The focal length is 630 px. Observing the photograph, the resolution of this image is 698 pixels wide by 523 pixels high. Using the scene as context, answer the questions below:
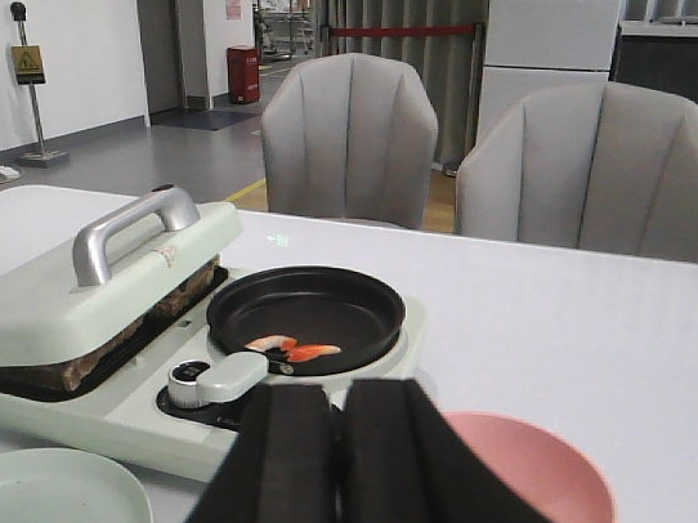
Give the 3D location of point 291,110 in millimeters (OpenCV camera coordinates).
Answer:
(-159, -418, 1745)

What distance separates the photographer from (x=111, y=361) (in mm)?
474

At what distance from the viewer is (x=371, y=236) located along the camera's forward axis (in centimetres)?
90.6

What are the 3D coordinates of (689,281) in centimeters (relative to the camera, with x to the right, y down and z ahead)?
(40.6, 2.4, 78.2)

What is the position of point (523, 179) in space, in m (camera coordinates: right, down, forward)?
(0.350, -0.164, 1.293)

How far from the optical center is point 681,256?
3.765ft

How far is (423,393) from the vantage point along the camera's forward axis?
0.347ft

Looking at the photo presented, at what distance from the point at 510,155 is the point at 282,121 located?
700mm

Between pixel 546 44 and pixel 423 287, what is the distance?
2.600 meters

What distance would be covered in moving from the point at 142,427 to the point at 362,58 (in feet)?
5.149

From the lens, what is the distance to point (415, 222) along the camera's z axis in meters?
1.764

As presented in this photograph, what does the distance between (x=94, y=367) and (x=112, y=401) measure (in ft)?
0.138

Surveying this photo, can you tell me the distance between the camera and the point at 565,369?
0.595m

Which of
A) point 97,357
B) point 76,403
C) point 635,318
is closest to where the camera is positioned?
point 76,403

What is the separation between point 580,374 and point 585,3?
272.2 cm

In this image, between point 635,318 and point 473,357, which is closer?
point 473,357

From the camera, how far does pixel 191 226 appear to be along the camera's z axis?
0.540m

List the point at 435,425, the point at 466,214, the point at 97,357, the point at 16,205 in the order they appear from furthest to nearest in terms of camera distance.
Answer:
1. the point at 466,214
2. the point at 16,205
3. the point at 97,357
4. the point at 435,425

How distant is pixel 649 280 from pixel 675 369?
209mm

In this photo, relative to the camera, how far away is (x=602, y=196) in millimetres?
1265

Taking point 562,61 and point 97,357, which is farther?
point 562,61

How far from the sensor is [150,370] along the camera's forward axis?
467 mm

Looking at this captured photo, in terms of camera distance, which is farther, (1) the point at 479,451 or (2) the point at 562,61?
(2) the point at 562,61
